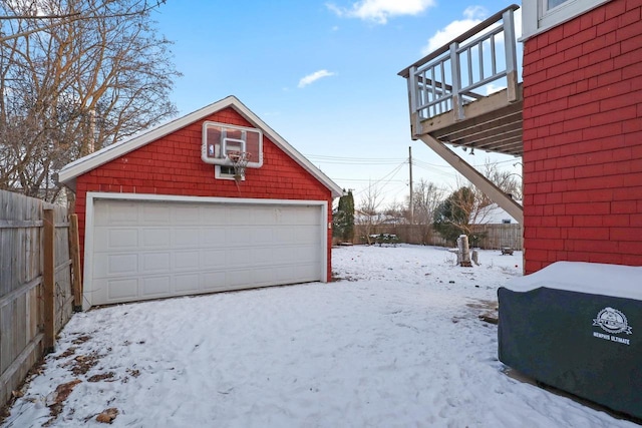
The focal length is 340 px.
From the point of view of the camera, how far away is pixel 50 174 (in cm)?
1069

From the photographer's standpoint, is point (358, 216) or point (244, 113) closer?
point (244, 113)

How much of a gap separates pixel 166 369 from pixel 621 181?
488 cm

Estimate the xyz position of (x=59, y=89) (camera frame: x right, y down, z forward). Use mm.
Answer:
(-8602, -4094, 11328)

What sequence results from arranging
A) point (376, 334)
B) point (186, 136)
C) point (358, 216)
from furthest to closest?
point (358, 216)
point (186, 136)
point (376, 334)

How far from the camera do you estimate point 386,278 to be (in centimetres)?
935

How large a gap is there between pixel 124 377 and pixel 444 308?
4.84 m

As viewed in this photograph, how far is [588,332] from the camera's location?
2.62 metres

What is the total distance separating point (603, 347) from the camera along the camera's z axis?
2537 mm

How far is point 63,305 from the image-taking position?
198 inches

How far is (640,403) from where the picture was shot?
7.77ft

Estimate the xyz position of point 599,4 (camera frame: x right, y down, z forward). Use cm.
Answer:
(280, -211, 346)

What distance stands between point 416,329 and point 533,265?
1.69 metres

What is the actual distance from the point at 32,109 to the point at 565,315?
12611mm

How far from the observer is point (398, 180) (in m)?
30.0

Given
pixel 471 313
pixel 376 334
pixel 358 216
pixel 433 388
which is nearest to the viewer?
pixel 433 388

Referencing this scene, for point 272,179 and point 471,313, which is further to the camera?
point 272,179

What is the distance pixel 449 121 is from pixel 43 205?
18.2ft

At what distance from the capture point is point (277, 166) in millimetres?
8164

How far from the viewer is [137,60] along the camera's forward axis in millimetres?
13523

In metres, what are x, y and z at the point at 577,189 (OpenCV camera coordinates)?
(2.73, -0.26, 3.67)

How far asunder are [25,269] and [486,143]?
702 centimetres

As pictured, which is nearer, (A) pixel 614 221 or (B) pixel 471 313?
(A) pixel 614 221
